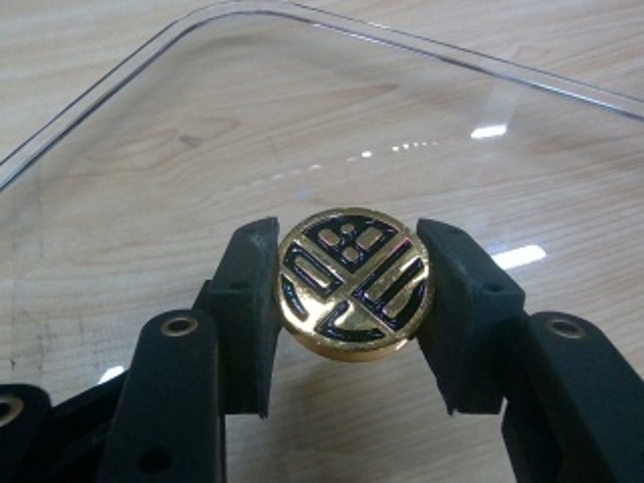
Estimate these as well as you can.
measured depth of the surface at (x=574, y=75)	8.1in.
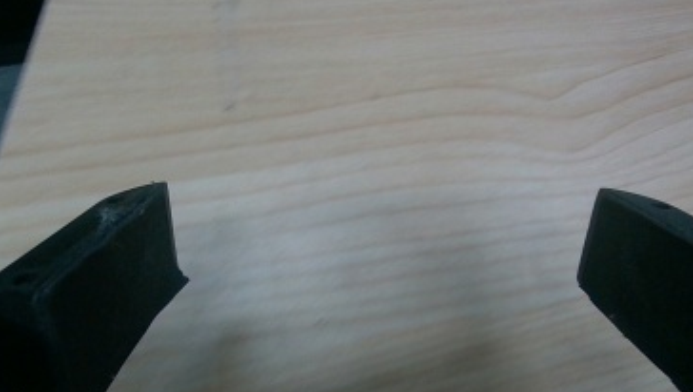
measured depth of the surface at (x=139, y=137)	5.7in.
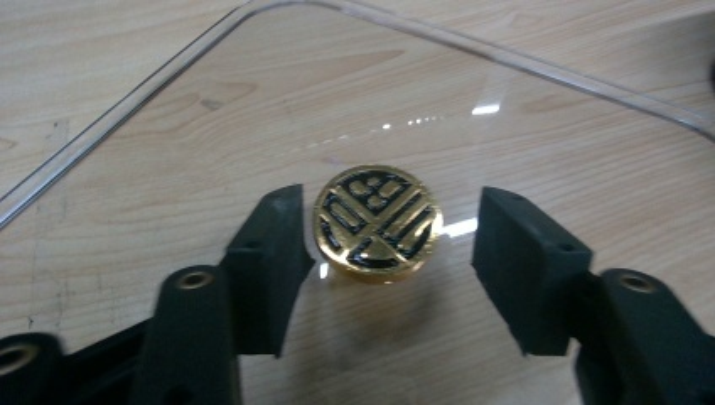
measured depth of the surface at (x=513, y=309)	3.3in.
